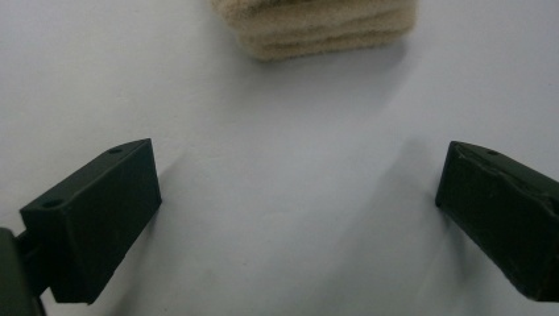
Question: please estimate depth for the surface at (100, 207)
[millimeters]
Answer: 62

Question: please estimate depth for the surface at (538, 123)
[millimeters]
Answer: 112

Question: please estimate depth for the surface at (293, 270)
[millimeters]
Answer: 87

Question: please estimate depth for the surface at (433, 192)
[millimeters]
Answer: 99

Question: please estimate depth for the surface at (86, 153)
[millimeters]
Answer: 101

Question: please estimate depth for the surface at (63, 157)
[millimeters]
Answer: 101

